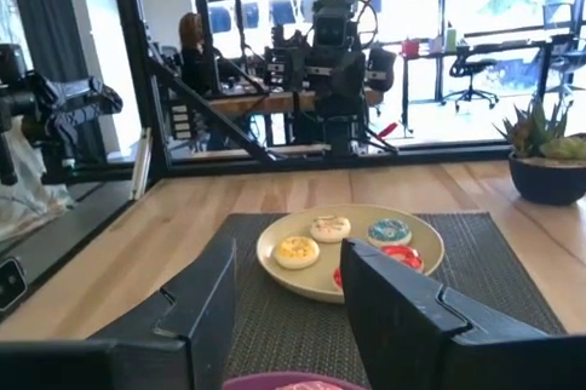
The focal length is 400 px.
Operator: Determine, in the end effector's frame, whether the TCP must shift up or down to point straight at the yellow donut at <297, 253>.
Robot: Go down.
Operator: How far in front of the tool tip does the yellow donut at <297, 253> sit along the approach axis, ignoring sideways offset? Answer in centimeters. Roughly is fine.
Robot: 29 cm from the fingertips.
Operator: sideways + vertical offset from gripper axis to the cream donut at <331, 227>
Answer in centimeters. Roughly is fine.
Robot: The gripper should go 8 cm right and 15 cm down.
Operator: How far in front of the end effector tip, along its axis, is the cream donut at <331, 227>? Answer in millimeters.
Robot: 342 mm in the pointing direction.
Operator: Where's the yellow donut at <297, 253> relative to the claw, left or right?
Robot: Right, judging by the image.
